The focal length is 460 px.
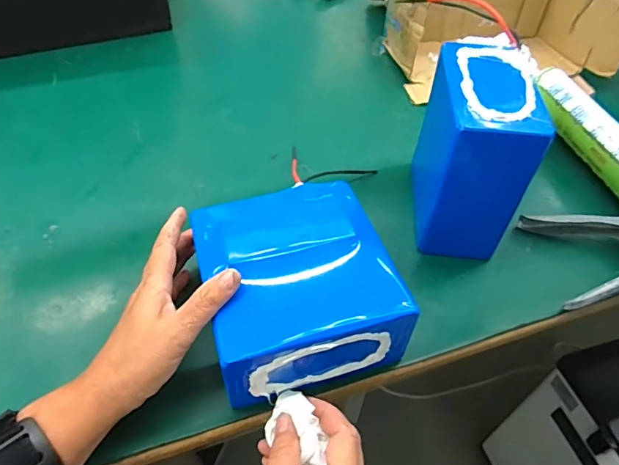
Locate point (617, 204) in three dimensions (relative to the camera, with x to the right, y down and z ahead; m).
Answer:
(0.328, -0.030, 0.500)

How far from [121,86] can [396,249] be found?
46.6 cm

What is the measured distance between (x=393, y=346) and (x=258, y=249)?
0.408 feet

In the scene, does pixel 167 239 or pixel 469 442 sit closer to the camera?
pixel 167 239

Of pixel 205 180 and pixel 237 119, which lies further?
pixel 237 119

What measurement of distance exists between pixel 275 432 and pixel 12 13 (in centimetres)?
70.9

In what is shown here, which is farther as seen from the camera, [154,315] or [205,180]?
[205,180]

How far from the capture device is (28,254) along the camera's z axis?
1.469ft

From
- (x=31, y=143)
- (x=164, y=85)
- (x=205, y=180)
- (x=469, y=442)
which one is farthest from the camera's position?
(x=469, y=442)

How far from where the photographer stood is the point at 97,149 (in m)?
0.57

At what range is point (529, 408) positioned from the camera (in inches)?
31.61

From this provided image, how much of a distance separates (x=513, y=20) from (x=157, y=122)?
58.1cm

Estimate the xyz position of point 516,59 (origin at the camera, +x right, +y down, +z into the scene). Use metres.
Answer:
(0.181, -0.151, 0.412)

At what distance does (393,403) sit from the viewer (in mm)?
1075

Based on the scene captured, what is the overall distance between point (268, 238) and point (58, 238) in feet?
0.81

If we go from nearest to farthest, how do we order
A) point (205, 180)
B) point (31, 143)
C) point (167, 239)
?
1. point (167, 239)
2. point (205, 180)
3. point (31, 143)

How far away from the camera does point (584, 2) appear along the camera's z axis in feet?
2.18

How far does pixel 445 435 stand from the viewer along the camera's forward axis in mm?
1020

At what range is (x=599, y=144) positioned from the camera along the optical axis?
0.51 m

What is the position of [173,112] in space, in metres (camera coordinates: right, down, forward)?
(-0.184, -0.161, 0.624)

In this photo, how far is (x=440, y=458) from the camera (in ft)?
3.32

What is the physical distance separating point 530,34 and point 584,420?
607 mm

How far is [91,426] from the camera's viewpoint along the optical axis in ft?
0.94
